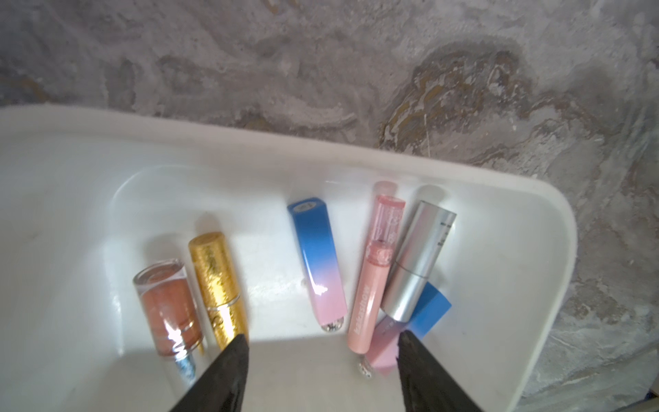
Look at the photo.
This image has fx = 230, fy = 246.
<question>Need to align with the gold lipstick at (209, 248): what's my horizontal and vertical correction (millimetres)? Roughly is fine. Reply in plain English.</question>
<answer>58 mm to the left and 19 mm up to line up with the gold lipstick.</answer>
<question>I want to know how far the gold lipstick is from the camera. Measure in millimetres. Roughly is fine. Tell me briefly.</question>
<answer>Approximately 118 mm.</answer>
